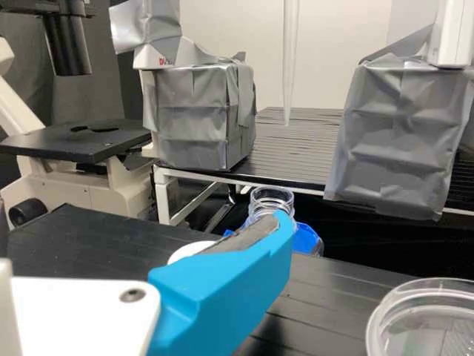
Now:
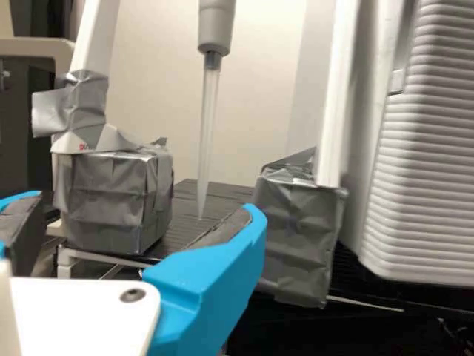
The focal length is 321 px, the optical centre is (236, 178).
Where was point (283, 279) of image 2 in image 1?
[387, 188]
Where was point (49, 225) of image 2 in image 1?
[143, 147]
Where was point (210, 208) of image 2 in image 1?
[296, 130]
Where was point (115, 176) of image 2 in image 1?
[196, 89]
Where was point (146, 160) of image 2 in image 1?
[225, 68]
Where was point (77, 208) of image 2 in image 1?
[164, 126]
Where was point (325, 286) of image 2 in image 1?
[442, 194]
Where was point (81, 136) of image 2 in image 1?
[159, 50]
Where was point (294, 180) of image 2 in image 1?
[406, 64]
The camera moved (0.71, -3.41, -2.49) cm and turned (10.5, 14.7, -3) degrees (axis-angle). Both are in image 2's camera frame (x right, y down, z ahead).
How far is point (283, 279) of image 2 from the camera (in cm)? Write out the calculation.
Same point in image 1: (387, 188)
Lens distortion: small
Corrected for the turn = (387, 188) rotated by (-10.5, -14.7, 3) degrees = (295, 250)
Shift in y = 250 − 279 = -29 px
Pixels from centre = 250 − 178 = 72 px
Depth = (focal length × move down − pixels from centre × move ahead) ÷ shift = (321 × (-3.41) − 72 × (-2.49)) ÷ (-29) = (-1094.61 − (-179.28)) ÷ (-29) = -915.33 ÷ (-29) = 31.6 cm
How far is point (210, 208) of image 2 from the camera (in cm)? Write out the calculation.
Same point in image 1: (296, 130)
Lens distortion: small
Corrected for the turn = (296, 130) rotated by (-10.5, -14.7, 3) degrees = (213, 191)
Shift in y = 191 − 208 = -17 px
Pixels from centre = 191 − 178 = 13 px
Depth = (focal length × move down − pixels from centre × move ahead) ÷ shift = (321 × (-3.41) − 13 × (-2.49)) ÷ (-17) = (-1094.61 − (-32.37)) ÷ (-17) = -1062.24 ÷ (-17) = 62.5 cm
